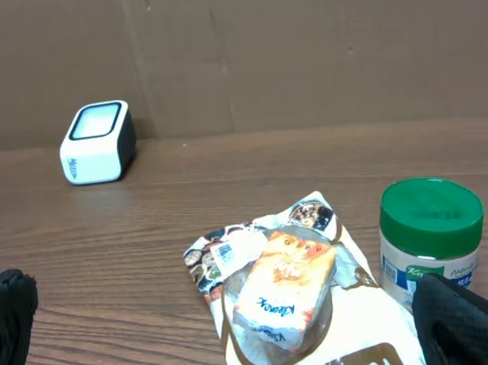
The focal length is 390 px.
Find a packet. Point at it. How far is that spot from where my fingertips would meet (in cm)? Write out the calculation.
Where the fingertips would meet: pixel (230, 291), depth ≈ 9.5 cm
Packet: pixel (359, 331), depth ≈ 24.7 cm
Forward = object depth − fingertip depth = 24.7 − 9.5 = 15.2 cm
Right of the fingertips ≈ 8.3 cm
Down from the fingertips ≈ 8.2 cm
Straight-line distance = √(forward² + right² + down²) = √(15.2² + 8.3² + 8.2²) = 19.2 cm
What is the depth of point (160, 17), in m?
0.59
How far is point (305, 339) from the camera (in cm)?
23.6
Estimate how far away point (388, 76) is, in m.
0.56
